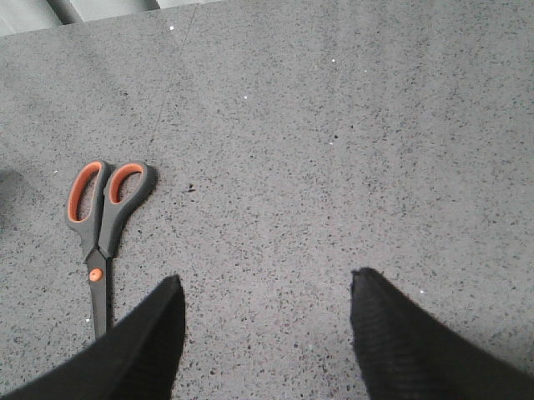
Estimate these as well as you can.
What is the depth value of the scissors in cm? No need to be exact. 34
